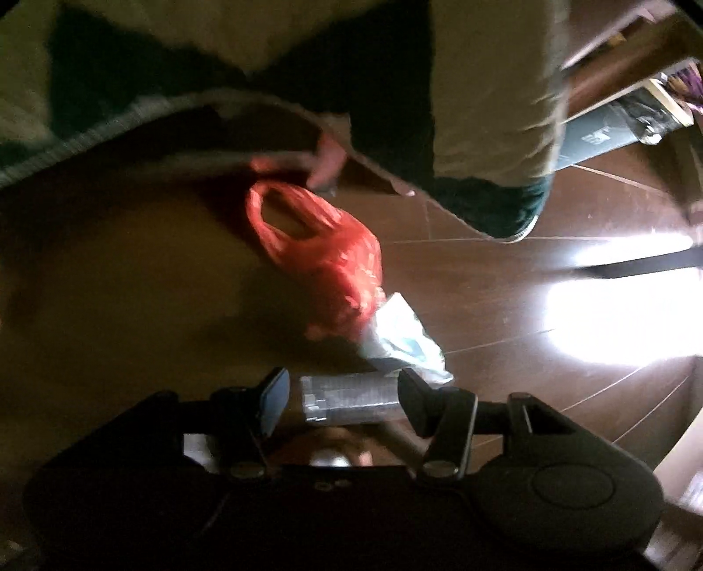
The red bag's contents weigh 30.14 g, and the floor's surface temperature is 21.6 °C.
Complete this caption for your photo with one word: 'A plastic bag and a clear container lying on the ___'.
Floor
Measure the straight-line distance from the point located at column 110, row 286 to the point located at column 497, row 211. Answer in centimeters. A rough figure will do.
Straight-line distance, the point located at column 110, row 286 to the point located at column 497, row 211: 41 centimetres.
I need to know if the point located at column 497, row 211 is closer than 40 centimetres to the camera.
yes
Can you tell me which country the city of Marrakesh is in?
Marrakesh is in Morocco.
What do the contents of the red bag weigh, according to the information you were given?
30.14 g
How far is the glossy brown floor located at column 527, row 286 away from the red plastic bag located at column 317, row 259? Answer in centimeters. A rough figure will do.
The glossy brown floor located at column 527, row 286 and the red plastic bag located at column 317, row 259 sit about 31 centimetres from each other.
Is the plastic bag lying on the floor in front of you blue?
No, it's red.
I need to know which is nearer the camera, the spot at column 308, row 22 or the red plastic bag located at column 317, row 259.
Looking at the spot at column 308, row 22 and the red plastic bag located at column 317, row 259, what sits nearer the lens is the spot at column 308, row 22.
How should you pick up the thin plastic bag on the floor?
Pinch it gently by its handle loop and lift slowly so the thin plastic doesn't tear.
